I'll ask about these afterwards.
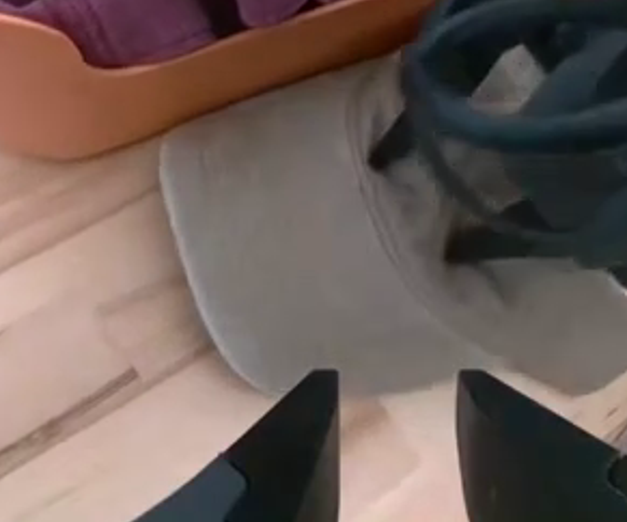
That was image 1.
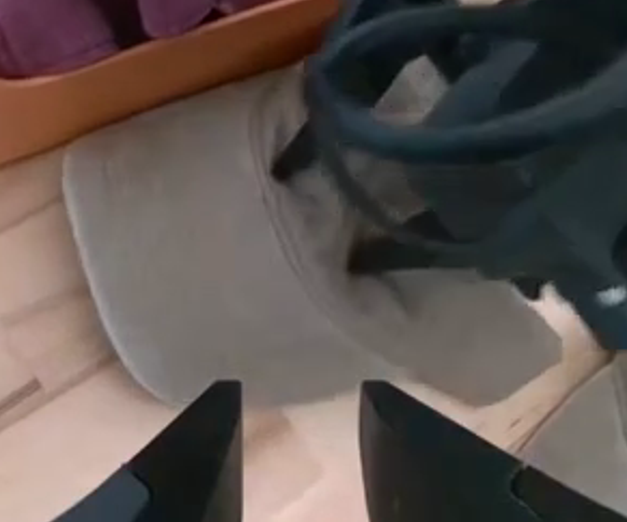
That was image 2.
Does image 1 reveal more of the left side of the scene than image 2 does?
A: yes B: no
A: yes
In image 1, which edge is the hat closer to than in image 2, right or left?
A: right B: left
A: right
